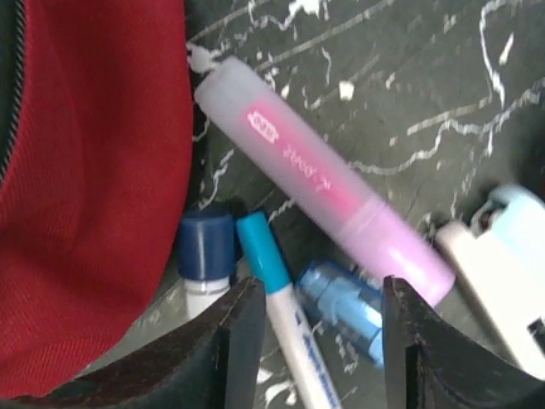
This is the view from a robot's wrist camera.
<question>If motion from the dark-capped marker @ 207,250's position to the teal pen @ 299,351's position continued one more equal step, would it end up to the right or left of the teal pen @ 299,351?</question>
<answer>Right.</answer>
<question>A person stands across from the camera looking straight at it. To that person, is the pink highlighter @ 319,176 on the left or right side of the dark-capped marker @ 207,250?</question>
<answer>Left.</answer>
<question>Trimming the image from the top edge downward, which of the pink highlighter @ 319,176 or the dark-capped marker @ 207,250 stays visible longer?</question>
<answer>The dark-capped marker.</answer>
